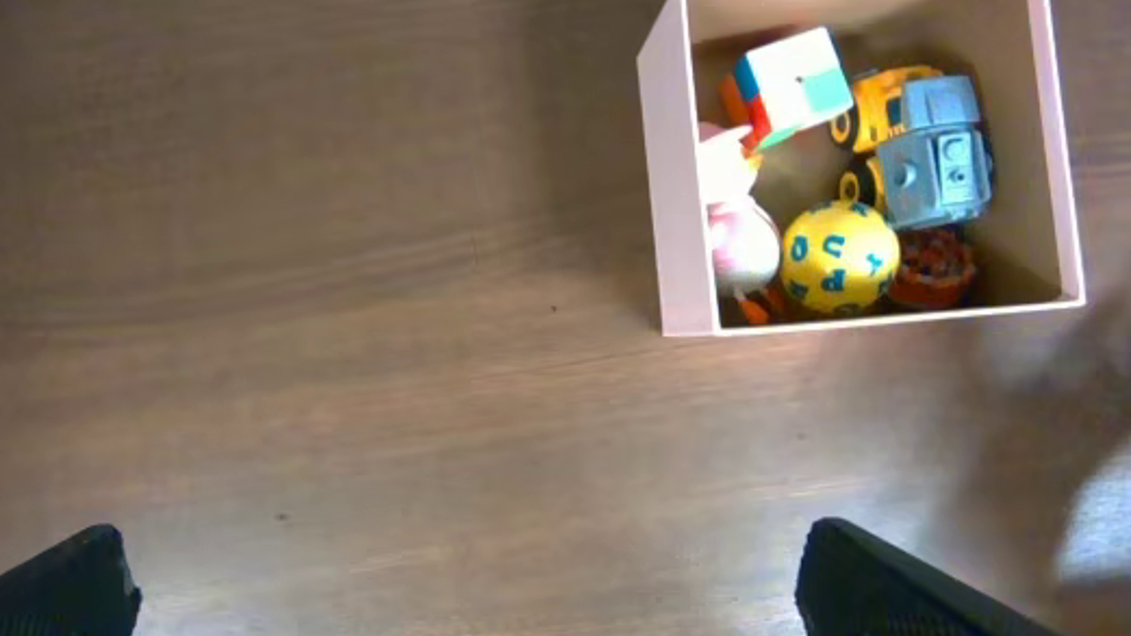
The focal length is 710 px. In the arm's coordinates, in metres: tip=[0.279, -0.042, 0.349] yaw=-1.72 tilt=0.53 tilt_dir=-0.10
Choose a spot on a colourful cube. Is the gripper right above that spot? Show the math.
Colourful cube: pixel (786, 94)
Where the gripper would land: (488, 405)
Offset right in the image ≈ 0.174 m
Offset up in the image ≈ 0.184 m
Image right, in the arm's axes = (cos(yaw), sin(yaw)) = (cos(-1.72), sin(-1.72)) = (-0.149, -0.989)
Image up, in the arm's axes = (-sin(yaw), cos(yaw)) = (0.989, -0.149)
Move = offset right * image right + offset up * image up = 0.174 * (-0.149, -0.989) + 0.184 * (0.989, -0.149) = (0.156, -0.200) m
Target = tip + move = (0.279, -0.042) + (0.156, -0.200) = (0.435, -0.242) m
Length of the move = sqrt(0.156^2 + (-0.200)^2) = 0.254 m
Lined up (within 0.02 m)? 0.254 >= 0.02, so no
